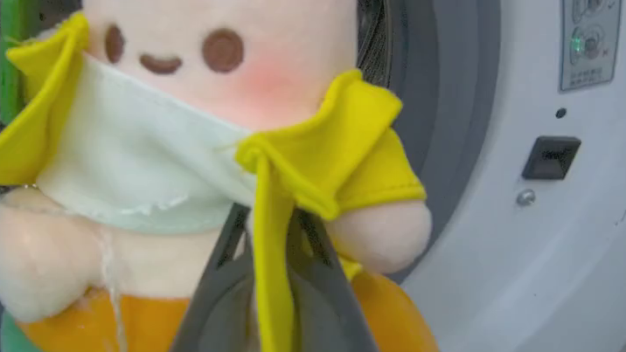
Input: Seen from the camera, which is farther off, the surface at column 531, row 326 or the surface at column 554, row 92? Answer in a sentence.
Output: The surface at column 531, row 326 is further away.
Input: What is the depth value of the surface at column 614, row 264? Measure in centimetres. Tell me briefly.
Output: About 22.5cm.
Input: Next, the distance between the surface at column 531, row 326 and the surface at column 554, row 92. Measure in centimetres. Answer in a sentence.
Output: They're about 13.3cm apart.
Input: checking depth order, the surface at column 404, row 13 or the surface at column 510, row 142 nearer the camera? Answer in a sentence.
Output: The surface at column 404, row 13 is closest.
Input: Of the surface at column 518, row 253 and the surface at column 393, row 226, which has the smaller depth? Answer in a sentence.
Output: The surface at column 393, row 226 is the nearer one.
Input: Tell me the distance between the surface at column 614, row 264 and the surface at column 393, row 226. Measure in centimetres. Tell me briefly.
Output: Straight line: 18.7cm.
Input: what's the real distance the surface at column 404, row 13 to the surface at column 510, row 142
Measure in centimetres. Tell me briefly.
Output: Roughly 7.8cm.
